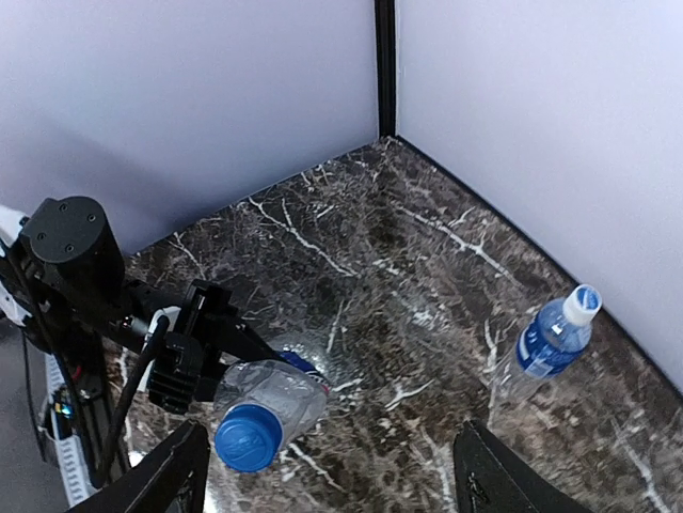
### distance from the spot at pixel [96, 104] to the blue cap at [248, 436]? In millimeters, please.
From the spot at pixel [96, 104] to the blue cap at [248, 436] it is 566 millimeters.

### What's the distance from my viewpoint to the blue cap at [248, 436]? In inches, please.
The blue cap at [248, 436] appears at a camera distance of 6.0 inches.

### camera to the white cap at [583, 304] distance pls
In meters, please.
The depth of the white cap at [583, 304] is 0.262 meters.

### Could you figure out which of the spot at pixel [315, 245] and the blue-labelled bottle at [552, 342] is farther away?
As for the spot at pixel [315, 245] and the blue-labelled bottle at [552, 342], the farther away is the spot at pixel [315, 245].

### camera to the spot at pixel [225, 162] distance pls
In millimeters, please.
From the lens, the spot at pixel [225, 162] is about 680 millimeters away.

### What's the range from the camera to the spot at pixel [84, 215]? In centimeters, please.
The distance between the lens and the spot at pixel [84, 215] is 20.6 centimeters.

